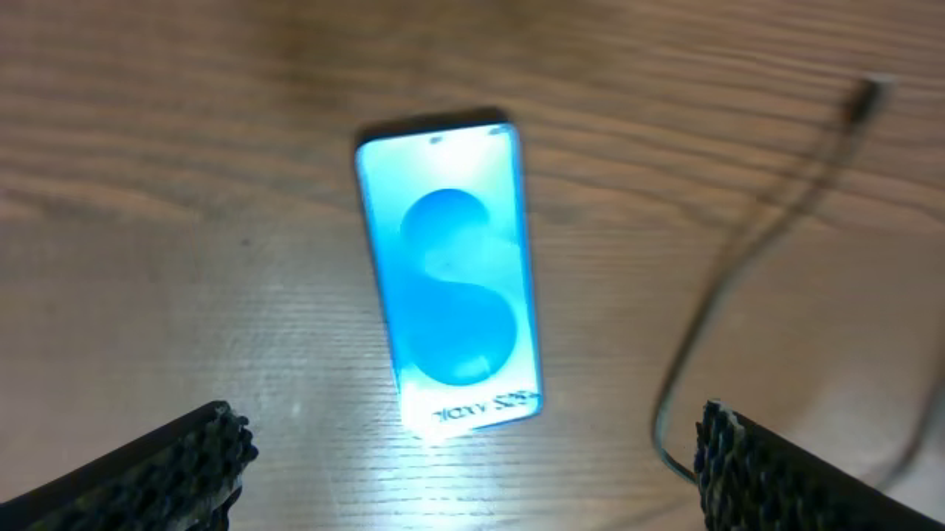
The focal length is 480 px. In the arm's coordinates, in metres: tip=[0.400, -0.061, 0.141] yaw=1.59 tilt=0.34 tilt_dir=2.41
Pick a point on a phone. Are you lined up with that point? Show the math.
Phone: at (437, 161)
Where the gripper would land: (405, 276)
Gap right in the image ≈ 0.015 m
Gap up in the image ≈ 0.054 m
Image right, in the arm's axes = (cos(yaw), sin(yaw)) = (cos(1.59), sin(1.59)) = (-0.019, 1.000)
Image up, in the arm's axes = (-sin(yaw), cos(yaw)) = (-1.000, -0.019)
Move = gap right × image right + gap up × image up = 0.015 × (-0.019, 1.000) + 0.054 × (-1.000, -0.019) = (-0.054, 0.014) m
New position = tip + move = (0.400, -0.061) + (-0.054, 0.014) = (0.346, -0.047) m
Distance to move = √((-0.054)² + 0.014²) = 0.056 m
Lined up (within 0.02 m)? 0.056 ≥ 0.02, so no
